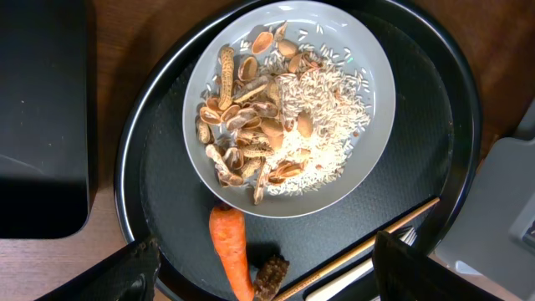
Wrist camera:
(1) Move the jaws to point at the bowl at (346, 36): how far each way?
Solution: Right by 2.5 in, up by 2.3 in.
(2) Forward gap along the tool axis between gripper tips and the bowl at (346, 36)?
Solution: 6.7 in.
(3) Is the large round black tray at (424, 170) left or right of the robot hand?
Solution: Right.
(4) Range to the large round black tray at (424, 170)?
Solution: 11.9 in.
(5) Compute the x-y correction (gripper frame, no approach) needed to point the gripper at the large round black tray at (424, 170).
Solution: Right by 6.9 in, down by 3.2 in.
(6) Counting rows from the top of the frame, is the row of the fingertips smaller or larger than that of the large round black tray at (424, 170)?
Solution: Larger.
